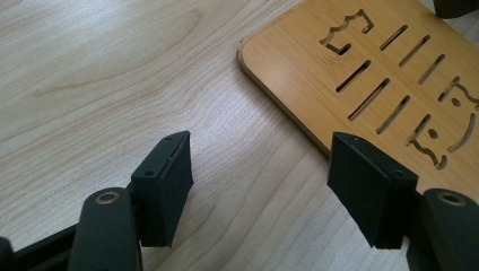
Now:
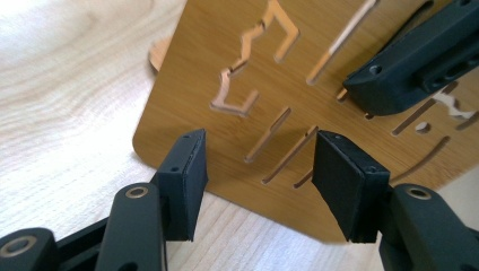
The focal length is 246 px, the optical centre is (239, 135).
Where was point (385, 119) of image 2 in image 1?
moved
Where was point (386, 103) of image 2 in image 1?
moved
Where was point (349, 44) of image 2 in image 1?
moved
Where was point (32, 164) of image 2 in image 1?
hidden
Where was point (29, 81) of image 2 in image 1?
[150, 78]
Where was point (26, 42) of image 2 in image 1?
[147, 42]
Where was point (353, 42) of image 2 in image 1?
moved
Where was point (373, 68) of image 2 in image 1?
moved
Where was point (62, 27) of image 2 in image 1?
[174, 26]
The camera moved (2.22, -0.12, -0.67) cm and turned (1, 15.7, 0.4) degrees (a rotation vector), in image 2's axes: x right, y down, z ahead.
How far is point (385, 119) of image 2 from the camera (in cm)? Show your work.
In image 1: it moved, so can't triangulate
Depth ≈ 10.1 cm
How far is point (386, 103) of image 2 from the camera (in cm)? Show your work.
In image 1: it moved, so can't triangulate
Depth ≈ 8.1 cm
